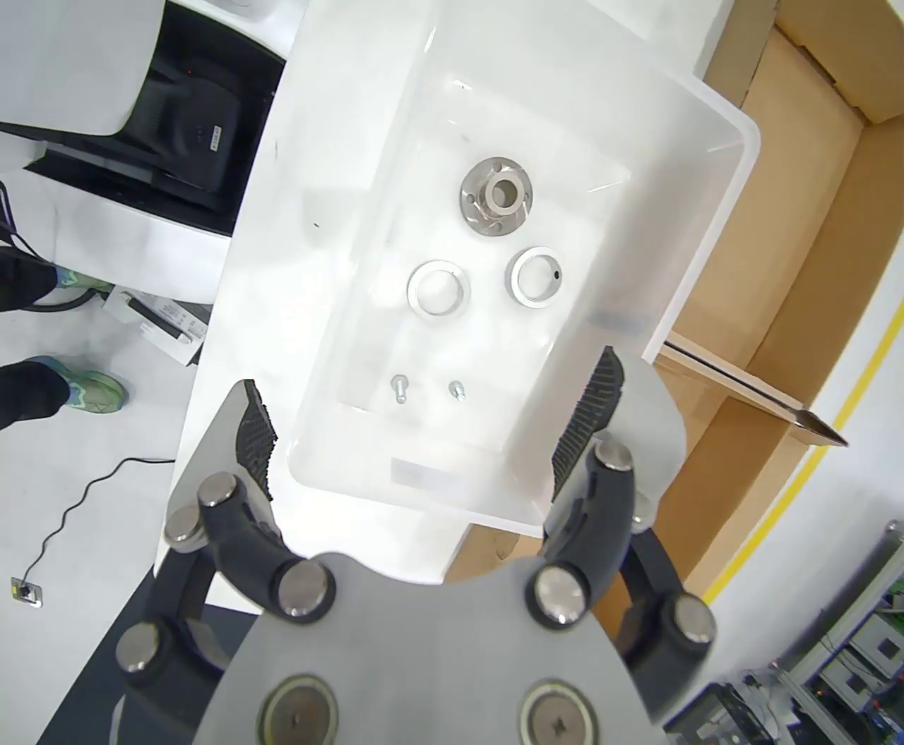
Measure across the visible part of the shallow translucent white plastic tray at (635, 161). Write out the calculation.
Actual span ≈ 29.9 cm
Edges: (448, 509), (613, 21)
Span in the image = √((613 - 448)² + (509 - 21)²) = 515 px
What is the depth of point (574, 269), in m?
0.290
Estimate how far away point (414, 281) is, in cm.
26.3
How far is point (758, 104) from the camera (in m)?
0.261
